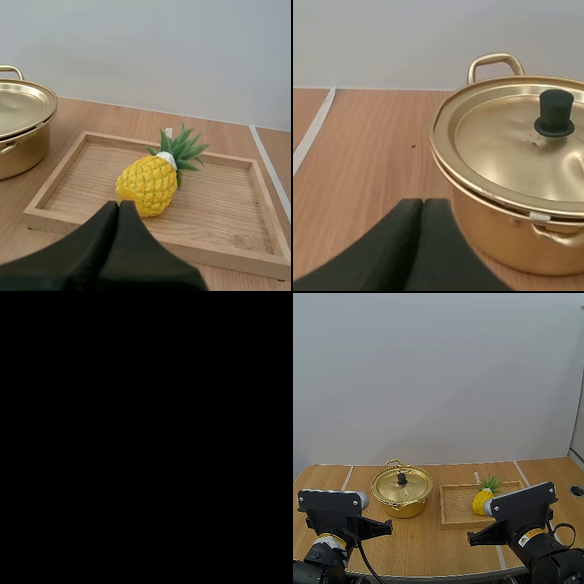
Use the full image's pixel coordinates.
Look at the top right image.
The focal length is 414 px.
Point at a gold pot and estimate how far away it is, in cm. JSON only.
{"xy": [550, 191], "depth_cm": 23.9}
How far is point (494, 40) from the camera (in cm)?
46.5
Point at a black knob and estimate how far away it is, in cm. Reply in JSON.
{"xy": [552, 113], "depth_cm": 27.1}
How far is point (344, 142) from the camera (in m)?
0.40
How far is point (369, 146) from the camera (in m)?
0.40
